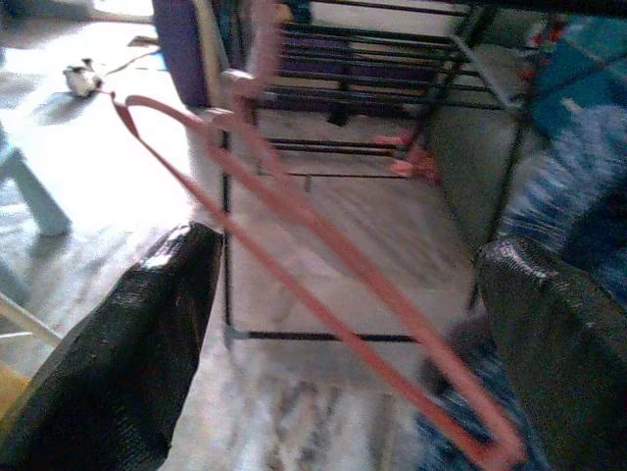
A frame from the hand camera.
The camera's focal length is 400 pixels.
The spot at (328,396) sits 82.7 cm from the camera.
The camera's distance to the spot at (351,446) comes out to 76.3 cm.
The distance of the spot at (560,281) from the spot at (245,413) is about 82.1 cm.
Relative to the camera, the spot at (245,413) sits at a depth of 78.6 cm.
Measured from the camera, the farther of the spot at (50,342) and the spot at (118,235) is the spot at (118,235).
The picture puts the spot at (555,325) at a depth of 7.1 cm.
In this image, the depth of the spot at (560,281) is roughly 7.4 cm.
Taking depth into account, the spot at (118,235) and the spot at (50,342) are 43.3 cm apart.
